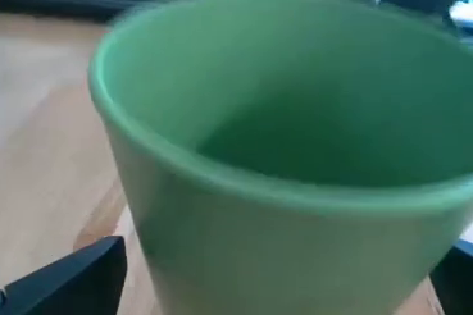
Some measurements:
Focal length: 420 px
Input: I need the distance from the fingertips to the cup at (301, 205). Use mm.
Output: ~55 millimetres
